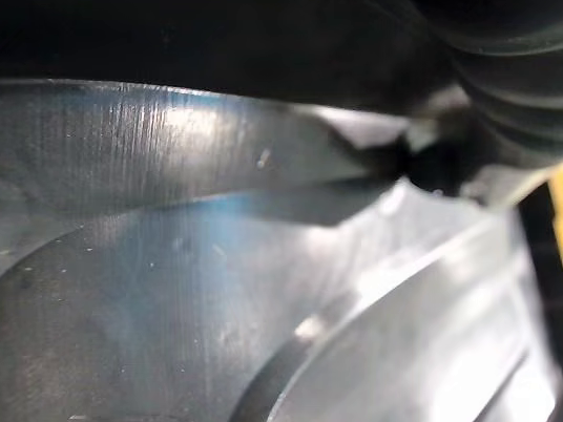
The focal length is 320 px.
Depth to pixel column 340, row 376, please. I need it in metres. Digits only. 0.096
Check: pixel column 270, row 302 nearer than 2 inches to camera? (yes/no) No
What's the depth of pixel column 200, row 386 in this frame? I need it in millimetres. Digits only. 80
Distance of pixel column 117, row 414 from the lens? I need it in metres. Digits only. 0.075
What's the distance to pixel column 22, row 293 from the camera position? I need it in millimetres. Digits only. 69
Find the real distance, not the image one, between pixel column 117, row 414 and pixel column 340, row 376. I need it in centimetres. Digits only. 6.0
